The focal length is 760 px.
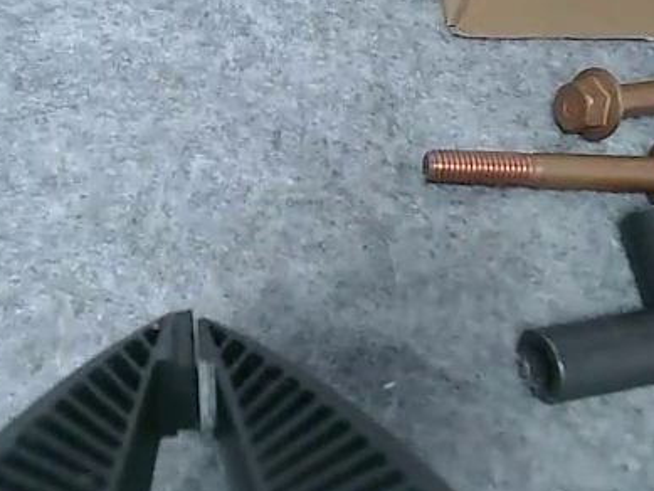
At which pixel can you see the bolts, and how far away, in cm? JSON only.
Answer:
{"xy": [564, 165], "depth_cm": 21.6}

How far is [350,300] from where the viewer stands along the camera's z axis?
0.648ft

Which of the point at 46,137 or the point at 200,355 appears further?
the point at 46,137

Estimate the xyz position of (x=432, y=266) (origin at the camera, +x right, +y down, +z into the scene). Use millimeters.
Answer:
(28, 5, 206)

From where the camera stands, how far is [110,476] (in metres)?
0.091

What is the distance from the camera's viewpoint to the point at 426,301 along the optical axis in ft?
0.662

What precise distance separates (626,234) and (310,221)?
0.282 feet

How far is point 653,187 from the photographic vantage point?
0.220 meters

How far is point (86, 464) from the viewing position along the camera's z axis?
0.092 meters

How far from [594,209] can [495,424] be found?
72 mm

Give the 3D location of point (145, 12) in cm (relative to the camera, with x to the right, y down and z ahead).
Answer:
(-5.5, -7.2, 22.6)

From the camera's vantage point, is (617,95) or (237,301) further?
(617,95)

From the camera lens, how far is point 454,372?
19.5 centimetres

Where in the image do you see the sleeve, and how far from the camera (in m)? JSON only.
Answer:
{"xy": [597, 353], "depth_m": 0.186}

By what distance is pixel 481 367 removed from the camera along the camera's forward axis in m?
0.197

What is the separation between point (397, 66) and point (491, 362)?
93 millimetres

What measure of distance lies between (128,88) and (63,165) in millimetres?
31

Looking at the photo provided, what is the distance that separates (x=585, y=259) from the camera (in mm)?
217

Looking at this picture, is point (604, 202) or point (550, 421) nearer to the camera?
point (550, 421)
